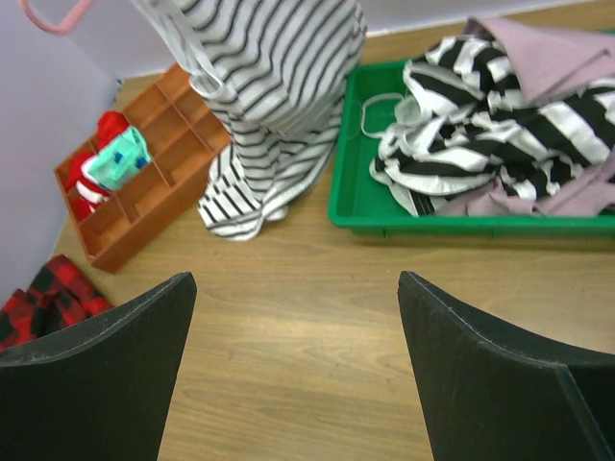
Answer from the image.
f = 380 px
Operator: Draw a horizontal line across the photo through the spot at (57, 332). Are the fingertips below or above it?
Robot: Above.
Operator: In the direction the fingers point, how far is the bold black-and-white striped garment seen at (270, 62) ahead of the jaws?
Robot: 299 mm.
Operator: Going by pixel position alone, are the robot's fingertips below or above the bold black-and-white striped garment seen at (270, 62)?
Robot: Below.
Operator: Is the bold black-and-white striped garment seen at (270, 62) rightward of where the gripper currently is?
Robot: No.
